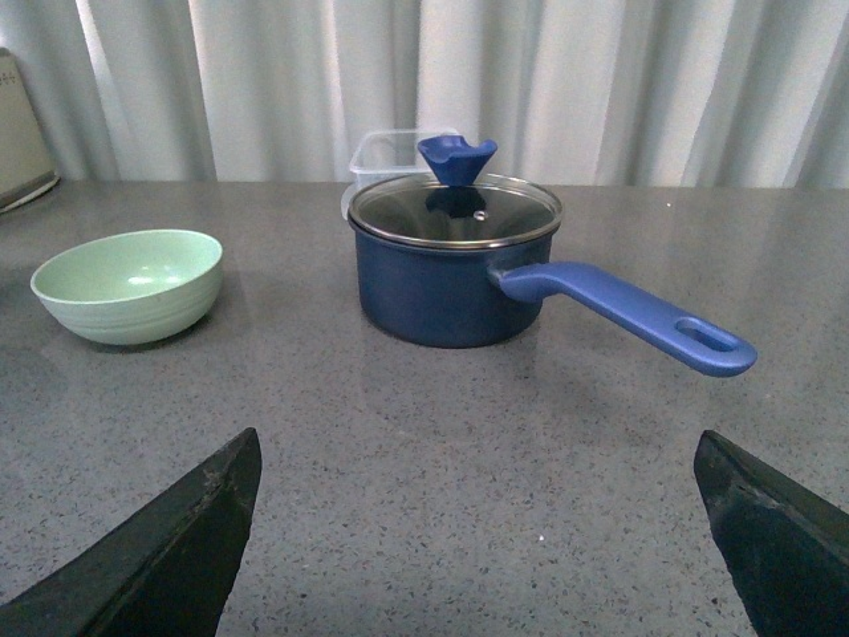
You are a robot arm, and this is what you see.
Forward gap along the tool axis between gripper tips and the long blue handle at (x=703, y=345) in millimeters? 128 mm
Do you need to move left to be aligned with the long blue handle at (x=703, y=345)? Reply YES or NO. NO
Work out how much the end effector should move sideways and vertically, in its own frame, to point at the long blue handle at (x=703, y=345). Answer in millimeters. right by 119 mm, down by 58 mm
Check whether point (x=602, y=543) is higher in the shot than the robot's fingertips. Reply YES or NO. NO
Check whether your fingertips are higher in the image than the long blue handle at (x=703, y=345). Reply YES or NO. NO
